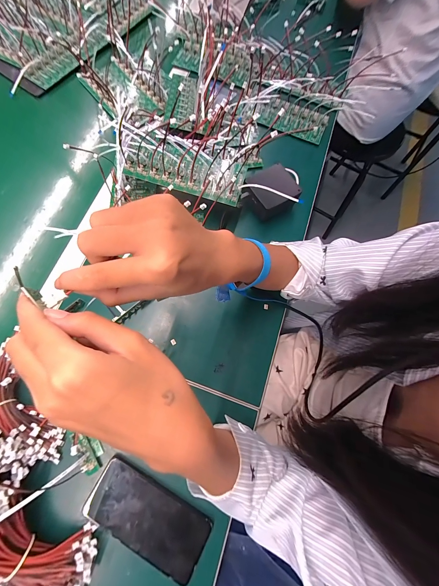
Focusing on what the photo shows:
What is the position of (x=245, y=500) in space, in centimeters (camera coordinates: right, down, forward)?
(2.2, 19.1, 22.3)

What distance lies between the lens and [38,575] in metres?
0.244

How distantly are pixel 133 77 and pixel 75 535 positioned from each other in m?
0.790

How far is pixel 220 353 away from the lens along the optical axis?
0.371 meters

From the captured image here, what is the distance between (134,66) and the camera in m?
0.491

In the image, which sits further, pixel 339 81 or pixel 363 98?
pixel 363 98

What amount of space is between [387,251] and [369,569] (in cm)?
26.9

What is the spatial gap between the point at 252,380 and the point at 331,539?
18.2 centimetres

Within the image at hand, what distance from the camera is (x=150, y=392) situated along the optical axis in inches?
5.03

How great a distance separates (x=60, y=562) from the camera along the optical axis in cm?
25.6

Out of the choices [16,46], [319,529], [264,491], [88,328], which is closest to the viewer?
[88,328]

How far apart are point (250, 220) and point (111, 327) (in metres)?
0.377

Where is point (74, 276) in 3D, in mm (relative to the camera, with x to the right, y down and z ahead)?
(-94, -11, 144)

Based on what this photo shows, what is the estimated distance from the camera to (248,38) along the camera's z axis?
1.586 feet

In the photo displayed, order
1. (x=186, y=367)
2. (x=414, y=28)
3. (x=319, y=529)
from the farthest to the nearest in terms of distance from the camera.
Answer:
(x=414, y=28)
(x=186, y=367)
(x=319, y=529)

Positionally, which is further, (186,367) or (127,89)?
(127,89)

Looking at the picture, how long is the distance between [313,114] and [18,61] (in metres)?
0.642

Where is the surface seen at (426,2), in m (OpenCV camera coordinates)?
(0.460, -0.654, 0.570)

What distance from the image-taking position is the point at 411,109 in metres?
0.761

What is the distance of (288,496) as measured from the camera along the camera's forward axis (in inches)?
9.09

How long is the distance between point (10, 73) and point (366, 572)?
92.0 centimetres

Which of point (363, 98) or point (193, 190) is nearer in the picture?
point (193, 190)

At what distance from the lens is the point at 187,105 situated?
0.456 meters
